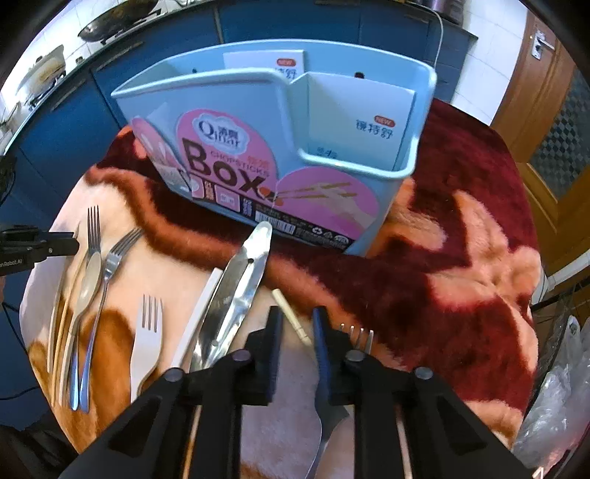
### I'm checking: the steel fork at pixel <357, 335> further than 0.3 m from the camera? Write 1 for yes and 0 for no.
0

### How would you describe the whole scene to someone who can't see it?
Forks, chopsticks and other utensils are spread over a plush blanket in dark red, orange and cream, with a light blue plastic box standing behind them. Black gripper jaws reach in from the bottom edge, and another dark device shows at the left. In the background there are blue cabinets, pans, white tiles and a wooden door.

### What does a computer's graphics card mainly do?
It processes and renders the images shown on the screen.

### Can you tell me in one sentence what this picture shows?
A robot or hand-held gripper is positioned over forks and other utensils laid on a patterned plush blanket, next to a light blue plastic box.

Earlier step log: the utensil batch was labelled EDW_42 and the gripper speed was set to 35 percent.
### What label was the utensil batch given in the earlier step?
EDW_42

